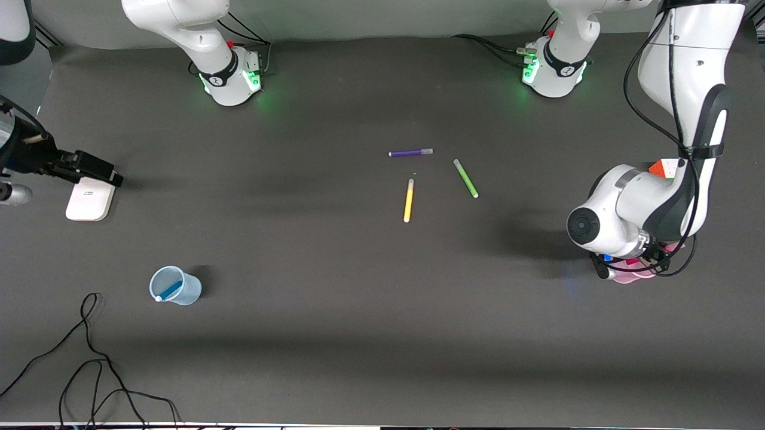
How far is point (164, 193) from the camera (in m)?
1.170
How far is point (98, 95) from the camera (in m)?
1.317
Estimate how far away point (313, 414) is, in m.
0.942
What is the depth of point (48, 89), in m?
1.339
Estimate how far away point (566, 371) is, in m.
0.946
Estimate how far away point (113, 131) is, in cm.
126.2
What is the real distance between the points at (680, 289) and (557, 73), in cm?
67.3
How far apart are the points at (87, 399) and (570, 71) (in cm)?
154.0
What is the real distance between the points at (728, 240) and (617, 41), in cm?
70.9
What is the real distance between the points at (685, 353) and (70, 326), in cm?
157.4
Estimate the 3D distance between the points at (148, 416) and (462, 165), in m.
1.052
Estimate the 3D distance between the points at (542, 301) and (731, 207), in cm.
60.0
